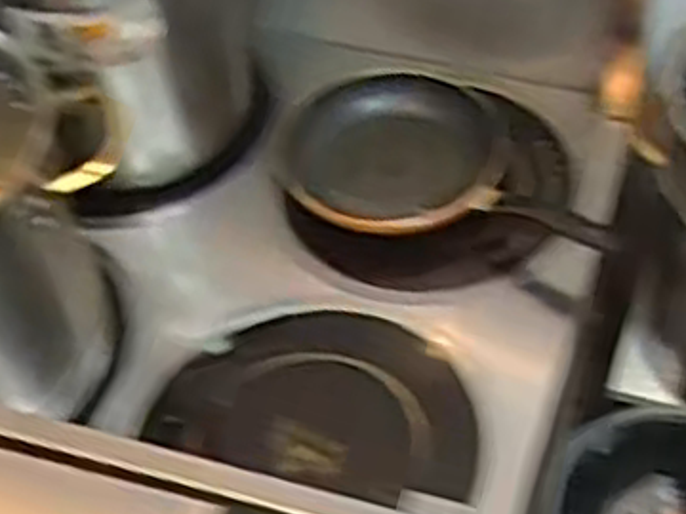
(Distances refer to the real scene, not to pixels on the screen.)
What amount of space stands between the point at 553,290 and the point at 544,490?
214mm

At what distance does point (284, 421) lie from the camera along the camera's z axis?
1151mm

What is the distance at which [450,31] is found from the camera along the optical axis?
1.458 metres

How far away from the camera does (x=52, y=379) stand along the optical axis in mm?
1181

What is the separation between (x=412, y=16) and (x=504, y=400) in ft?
1.604

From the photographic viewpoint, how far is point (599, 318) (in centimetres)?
134.3

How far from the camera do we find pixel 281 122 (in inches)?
53.01

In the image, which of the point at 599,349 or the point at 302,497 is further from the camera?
the point at 599,349

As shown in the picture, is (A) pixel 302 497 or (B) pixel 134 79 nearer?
(A) pixel 302 497

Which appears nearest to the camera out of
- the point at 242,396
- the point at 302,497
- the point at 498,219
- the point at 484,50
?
the point at 302,497

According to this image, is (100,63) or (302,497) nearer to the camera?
(302,497)

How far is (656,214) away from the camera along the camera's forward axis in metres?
1.332

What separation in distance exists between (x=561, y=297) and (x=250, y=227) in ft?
1.187

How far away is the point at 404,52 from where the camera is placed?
150.1cm

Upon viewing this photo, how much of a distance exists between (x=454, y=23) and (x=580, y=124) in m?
0.198

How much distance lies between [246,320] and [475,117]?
36.1 centimetres

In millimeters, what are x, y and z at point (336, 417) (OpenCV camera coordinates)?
(-5, 152, 1162)

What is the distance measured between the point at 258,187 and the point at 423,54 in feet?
0.930

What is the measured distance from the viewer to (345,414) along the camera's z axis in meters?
1.165

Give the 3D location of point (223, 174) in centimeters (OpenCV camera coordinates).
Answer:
(-13.0, -9.2, 137.5)

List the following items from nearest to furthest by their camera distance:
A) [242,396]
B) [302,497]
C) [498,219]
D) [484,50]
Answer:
[302,497]
[242,396]
[498,219]
[484,50]

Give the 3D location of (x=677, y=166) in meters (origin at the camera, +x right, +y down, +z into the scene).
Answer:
(0.317, -0.086, 1.130)

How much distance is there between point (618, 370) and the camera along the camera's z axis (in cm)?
139.4
